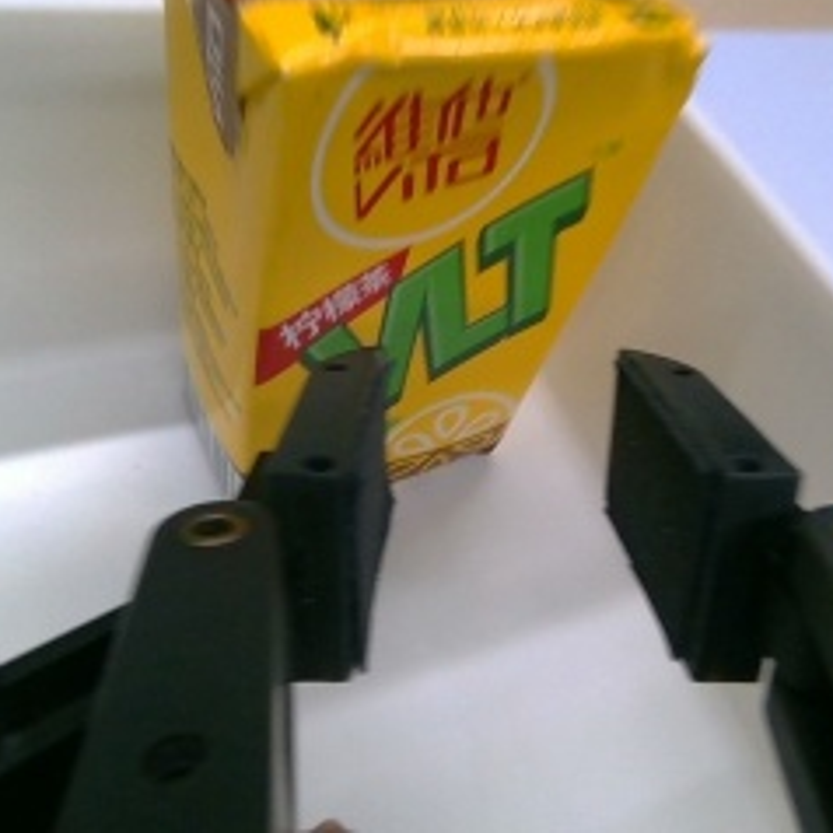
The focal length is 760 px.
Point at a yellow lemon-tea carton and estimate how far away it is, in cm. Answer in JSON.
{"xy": [418, 134], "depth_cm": 9.3}
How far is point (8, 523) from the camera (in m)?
0.150
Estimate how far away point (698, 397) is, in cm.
9.3
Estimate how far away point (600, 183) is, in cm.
11.5
